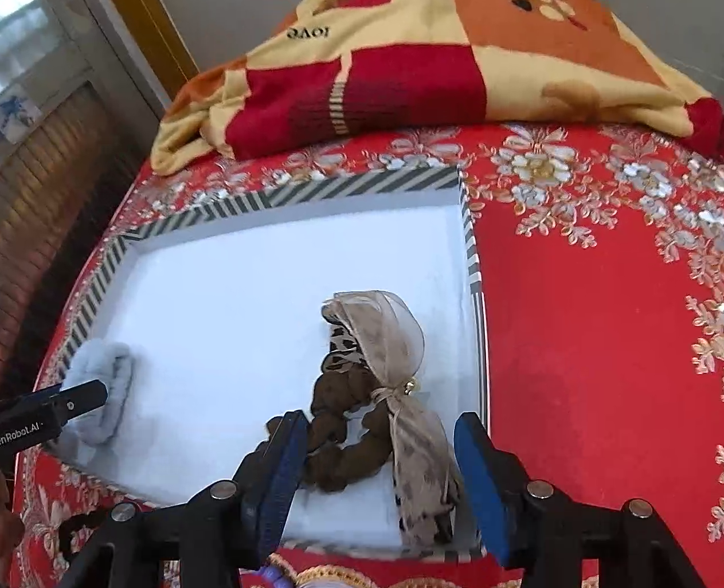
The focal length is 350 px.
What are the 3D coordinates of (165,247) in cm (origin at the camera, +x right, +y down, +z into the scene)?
(-19.5, -5.1, 31.2)

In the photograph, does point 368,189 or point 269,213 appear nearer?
point 368,189

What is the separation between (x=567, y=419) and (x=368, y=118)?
296mm

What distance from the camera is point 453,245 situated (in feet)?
0.743

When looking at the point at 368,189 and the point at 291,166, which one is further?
the point at 291,166

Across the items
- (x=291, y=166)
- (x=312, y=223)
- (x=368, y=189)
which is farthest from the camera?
(x=291, y=166)

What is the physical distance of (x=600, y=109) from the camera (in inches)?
10.18

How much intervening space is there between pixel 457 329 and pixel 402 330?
0.042 m

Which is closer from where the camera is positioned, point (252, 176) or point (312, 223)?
point (312, 223)

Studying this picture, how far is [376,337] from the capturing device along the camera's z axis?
0.165m

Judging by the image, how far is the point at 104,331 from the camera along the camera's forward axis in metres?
0.272

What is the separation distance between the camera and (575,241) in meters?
0.209

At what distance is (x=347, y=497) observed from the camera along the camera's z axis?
0.506 feet

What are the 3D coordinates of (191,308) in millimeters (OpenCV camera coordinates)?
(-135, 8, 256)

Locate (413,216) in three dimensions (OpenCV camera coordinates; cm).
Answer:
(3.7, -5.6, 24.9)

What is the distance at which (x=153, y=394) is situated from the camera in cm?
22.1

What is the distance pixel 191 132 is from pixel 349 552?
493 millimetres

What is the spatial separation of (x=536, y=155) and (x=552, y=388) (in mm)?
208

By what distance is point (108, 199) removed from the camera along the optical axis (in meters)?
0.511

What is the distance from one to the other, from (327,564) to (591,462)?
14.4cm

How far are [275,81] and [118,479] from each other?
428mm

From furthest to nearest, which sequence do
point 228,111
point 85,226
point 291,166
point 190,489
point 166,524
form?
point 85,226 > point 228,111 > point 291,166 > point 190,489 > point 166,524

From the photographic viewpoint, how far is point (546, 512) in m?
0.060
